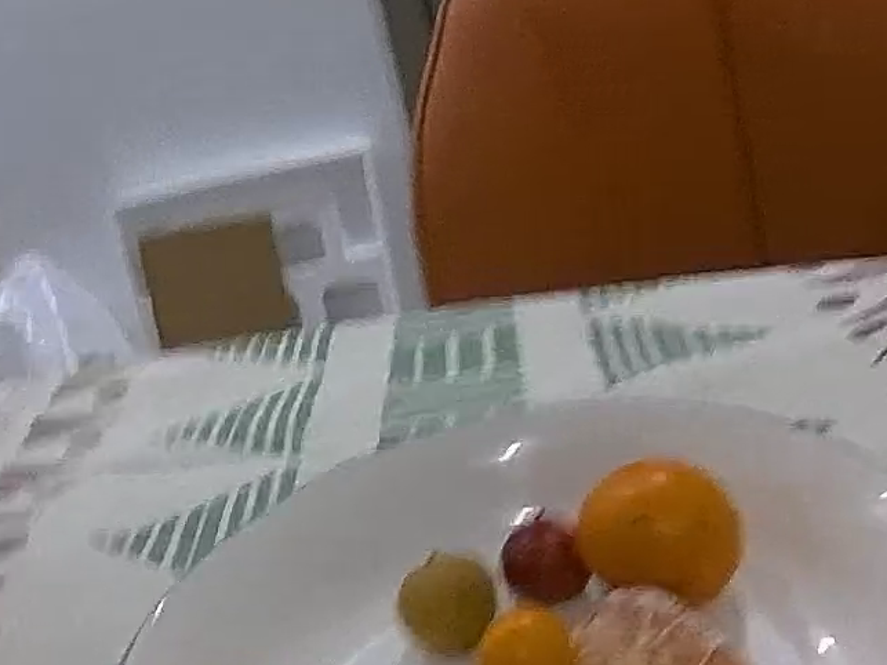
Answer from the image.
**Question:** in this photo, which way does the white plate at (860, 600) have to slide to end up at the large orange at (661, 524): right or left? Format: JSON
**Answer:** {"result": "left"}

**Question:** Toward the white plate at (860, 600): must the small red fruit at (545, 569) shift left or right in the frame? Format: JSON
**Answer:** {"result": "right"}

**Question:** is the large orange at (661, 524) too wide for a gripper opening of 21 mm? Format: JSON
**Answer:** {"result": true}

